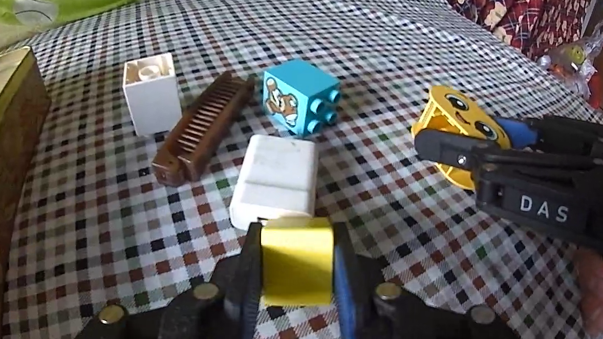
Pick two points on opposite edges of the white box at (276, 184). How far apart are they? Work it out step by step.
Real size ≈ 3.6 cm
Opposite edges: (237, 181), (315, 187)
Size in the image = √((315 − 237)² + (187 − 181)²) = 78 px
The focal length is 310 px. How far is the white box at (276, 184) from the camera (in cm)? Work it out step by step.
Distance = focal length × real size / size in the image = 310 × 3.6 / 78 = 14.3 cm
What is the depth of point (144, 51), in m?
0.264
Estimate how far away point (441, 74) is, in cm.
28.2
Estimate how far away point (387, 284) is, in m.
0.081
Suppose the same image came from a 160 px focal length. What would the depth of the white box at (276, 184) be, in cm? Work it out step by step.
Distance = focal length × real size / size in the image = 160 × 3.6 / 78 = 7.4 cm
